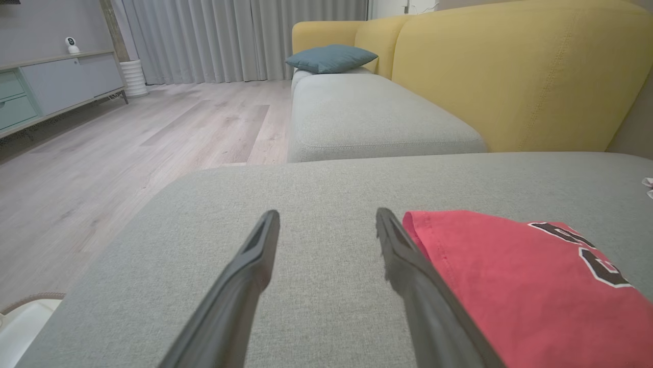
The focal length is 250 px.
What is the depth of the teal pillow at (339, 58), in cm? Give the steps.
True size ≈ 64.5 cm
Endpoints: (285, 61), (377, 56)
Apparent size = √((377 - 285)² + (61 - 56)²) = 92 px
Depth = focal length × true size / apparent size = 250 × 64.5 / 92 = 175.3 cm
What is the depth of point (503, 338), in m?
0.175
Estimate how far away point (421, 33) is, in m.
1.156
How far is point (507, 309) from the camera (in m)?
0.186
